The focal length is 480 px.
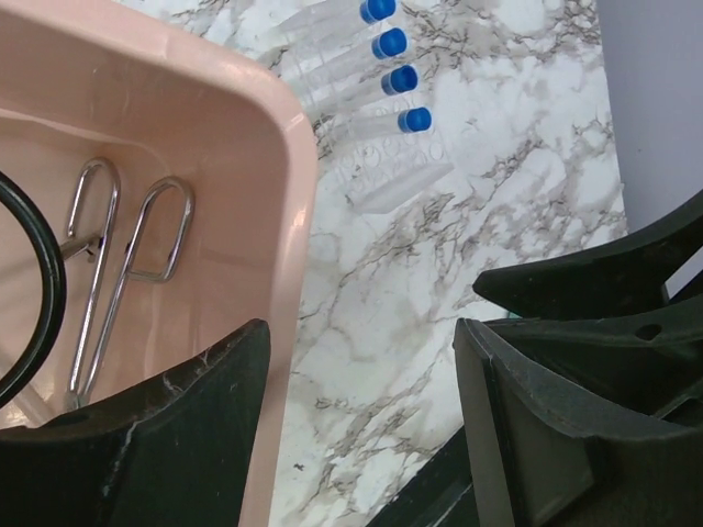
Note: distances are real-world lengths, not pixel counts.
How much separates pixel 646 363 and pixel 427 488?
0.30 metres

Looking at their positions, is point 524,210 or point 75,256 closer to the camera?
point 75,256

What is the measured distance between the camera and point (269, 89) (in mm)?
146

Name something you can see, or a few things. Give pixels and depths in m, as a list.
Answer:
- pink tub [290, 220]: 0.155 m

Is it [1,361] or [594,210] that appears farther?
[594,210]

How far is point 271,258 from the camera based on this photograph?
0.16m

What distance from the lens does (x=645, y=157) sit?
581 mm

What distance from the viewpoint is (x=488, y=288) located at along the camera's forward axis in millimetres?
252

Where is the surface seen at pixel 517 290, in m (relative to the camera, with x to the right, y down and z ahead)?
(0.088, 0.014, 0.246)

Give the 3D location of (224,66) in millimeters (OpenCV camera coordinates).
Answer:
(-35, -55, 135)

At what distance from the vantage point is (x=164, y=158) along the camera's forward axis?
0.23m

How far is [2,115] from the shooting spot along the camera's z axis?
214 millimetres

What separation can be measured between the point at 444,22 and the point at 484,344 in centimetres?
34.5

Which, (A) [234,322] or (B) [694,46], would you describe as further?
(B) [694,46]

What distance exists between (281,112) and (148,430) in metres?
0.10

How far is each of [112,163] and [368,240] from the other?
179mm

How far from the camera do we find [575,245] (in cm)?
53.4

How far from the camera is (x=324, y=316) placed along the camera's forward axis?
342mm
